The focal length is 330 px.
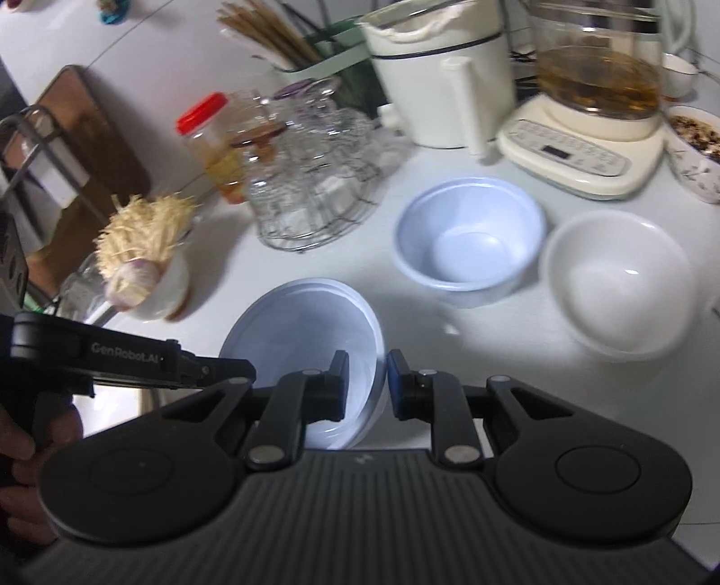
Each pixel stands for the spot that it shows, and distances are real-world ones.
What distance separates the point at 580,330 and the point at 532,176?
8.04 inches

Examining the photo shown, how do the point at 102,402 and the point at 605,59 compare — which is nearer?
the point at 605,59

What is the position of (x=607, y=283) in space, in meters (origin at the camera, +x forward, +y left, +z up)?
(0.211, -0.190, -0.006)

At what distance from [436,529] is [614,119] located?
0.36 metres

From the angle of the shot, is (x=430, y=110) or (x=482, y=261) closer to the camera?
(x=482, y=261)

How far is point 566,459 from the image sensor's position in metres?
0.05

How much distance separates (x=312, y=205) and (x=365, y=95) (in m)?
0.24

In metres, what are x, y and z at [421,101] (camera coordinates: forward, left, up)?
(0.344, -0.065, 0.202)

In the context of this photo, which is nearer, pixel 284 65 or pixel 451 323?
pixel 451 323

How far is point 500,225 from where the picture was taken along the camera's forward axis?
0.907 feet

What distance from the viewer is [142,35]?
337 mm

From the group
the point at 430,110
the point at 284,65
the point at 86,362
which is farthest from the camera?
the point at 284,65

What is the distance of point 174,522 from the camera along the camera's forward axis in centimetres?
3.4

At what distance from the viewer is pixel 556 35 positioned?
8.51 inches

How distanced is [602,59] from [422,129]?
0.778ft

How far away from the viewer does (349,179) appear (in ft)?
1.21

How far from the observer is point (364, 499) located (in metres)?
0.04

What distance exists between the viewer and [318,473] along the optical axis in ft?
0.17

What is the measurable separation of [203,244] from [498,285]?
42.5 cm

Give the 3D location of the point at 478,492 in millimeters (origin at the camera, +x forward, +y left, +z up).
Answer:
(45, -19, -36)

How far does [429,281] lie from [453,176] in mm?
183

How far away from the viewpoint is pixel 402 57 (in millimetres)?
302

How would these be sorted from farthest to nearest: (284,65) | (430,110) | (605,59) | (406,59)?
(284,65) > (430,110) > (406,59) > (605,59)
